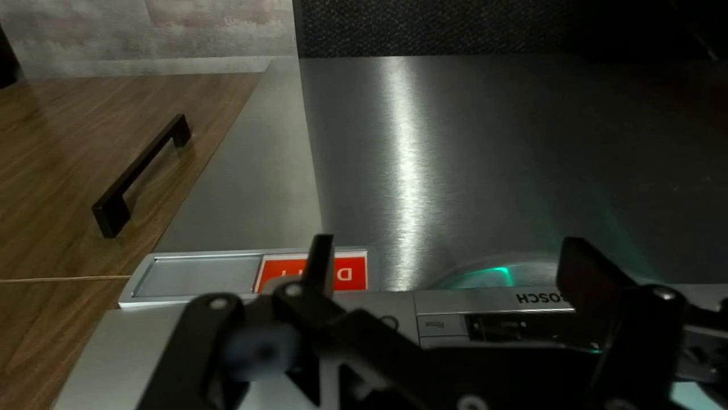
**Estimate the distance that separates the dark display located at (x=512, y=326) and the surface at (x=114, y=148).
a) 31.4 cm b) 53.0 cm**
b

**What's the camera depth reading for the black handle located at (x=138, y=167)?
a) 43.2 cm b) 65.8 cm**
a

**Depth estimate for the red sign located at (x=350, y=274), please.
a) 59.4 cm b) 30.1 cm c) 15.2 cm**
b

